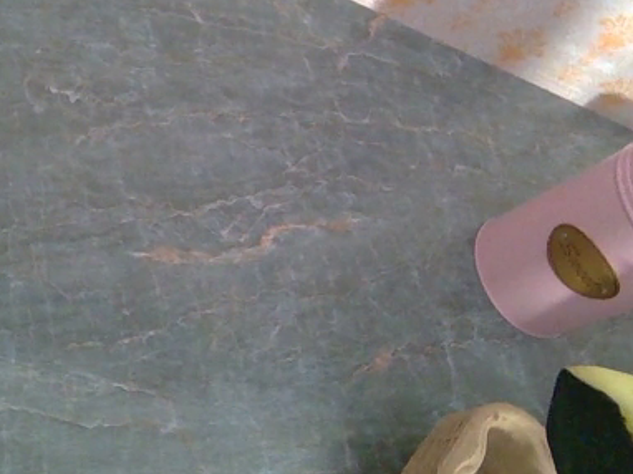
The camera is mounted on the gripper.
### What's the along-axis gap between the gripper tips and the oval brown label? (in mm) Number only.
309

### To get my fingers lined up with the oval brown label, which way and how far do I move sideways? (in mm) Number only. Count right as positive.
228

